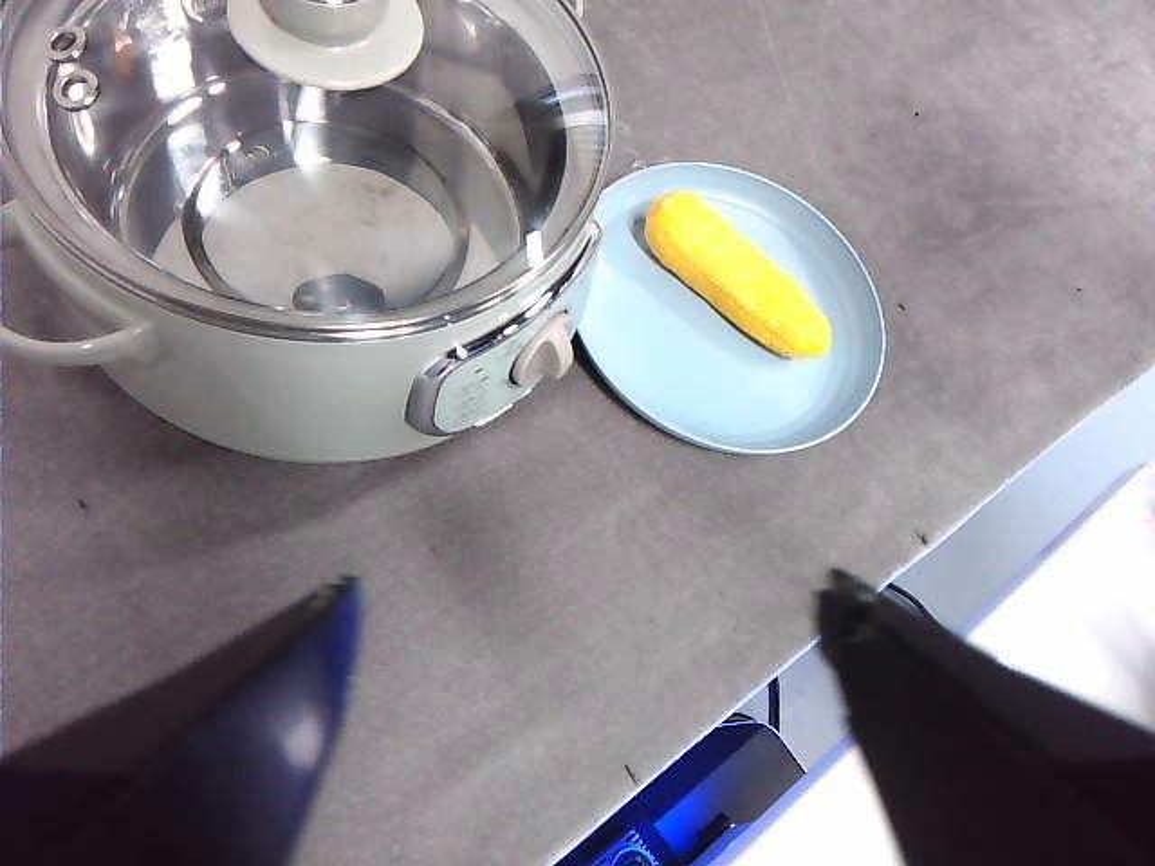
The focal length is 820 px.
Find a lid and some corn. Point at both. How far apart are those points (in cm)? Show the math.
Lid: pixel (508, 109), depth ~ 40.8 cm
Corn: pixel (739, 271), depth ~ 48.3 cm
Offset across the image ~ 14.4 cm
Depth offset = 48.3 - 40.8 = 7.5 cm
Total distance = sqrt(offset across the image**2 + depth offset**2) = sqrt(14.4**2 + 7.5**2) = 16.2 cm
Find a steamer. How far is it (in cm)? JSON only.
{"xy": [273, 386], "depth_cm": 31.9}
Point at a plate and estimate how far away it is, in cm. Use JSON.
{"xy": [722, 386], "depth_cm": 47.5}
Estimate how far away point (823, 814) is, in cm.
39.3
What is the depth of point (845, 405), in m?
0.478
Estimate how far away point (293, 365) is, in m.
0.306
